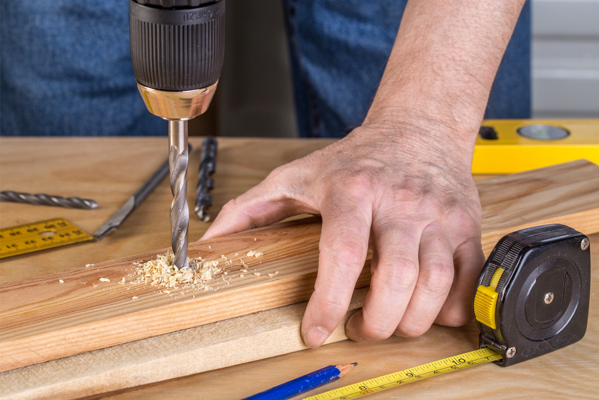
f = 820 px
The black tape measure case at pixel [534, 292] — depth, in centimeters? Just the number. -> 38.1
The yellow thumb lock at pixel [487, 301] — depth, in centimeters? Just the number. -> 37.8
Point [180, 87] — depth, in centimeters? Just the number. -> 34.2
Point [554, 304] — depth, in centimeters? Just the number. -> 39.0
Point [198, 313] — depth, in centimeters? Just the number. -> 39.6
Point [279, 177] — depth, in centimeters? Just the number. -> 45.7
